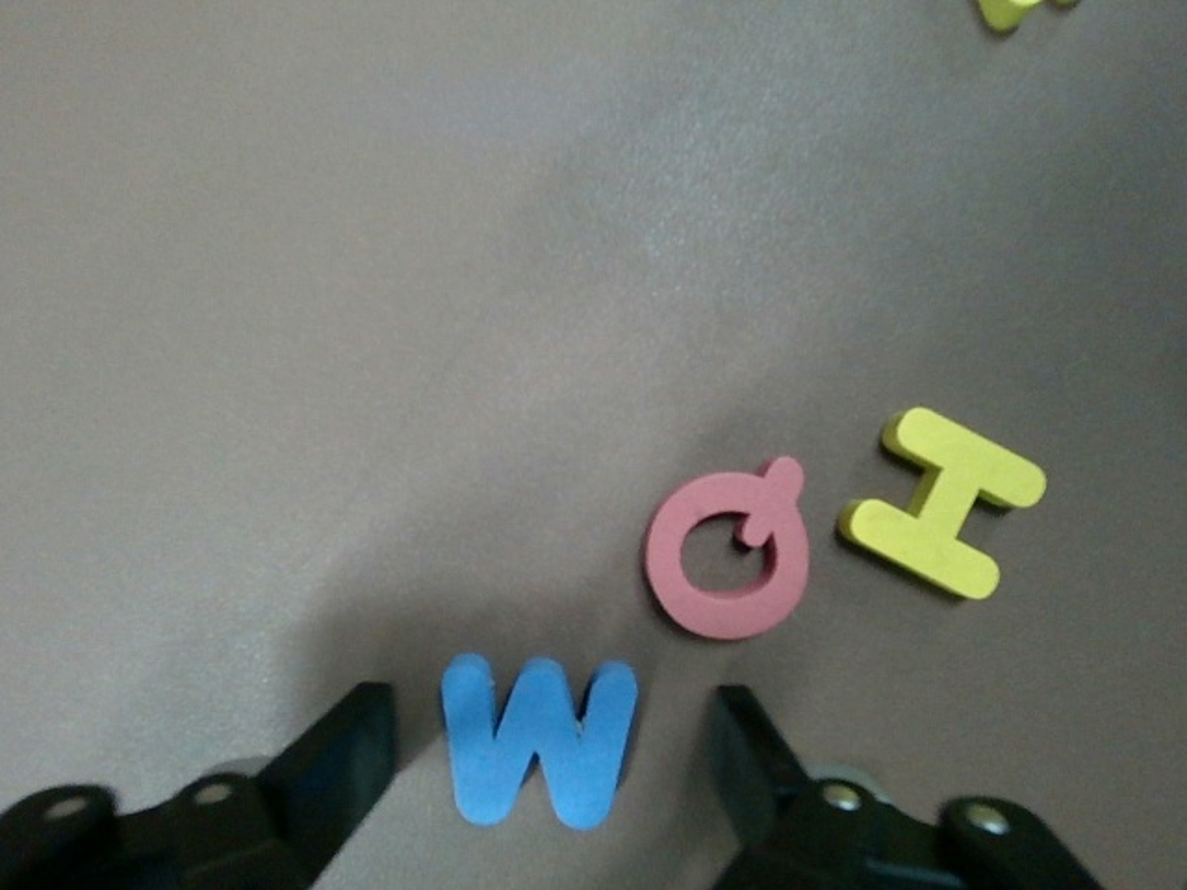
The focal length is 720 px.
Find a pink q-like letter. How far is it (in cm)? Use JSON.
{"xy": [765, 499], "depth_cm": 14.0}
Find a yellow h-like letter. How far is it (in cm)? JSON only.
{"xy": [970, 468], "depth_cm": 14.0}
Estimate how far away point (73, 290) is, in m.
0.146
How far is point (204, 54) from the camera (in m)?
0.147
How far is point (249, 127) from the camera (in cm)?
14.7
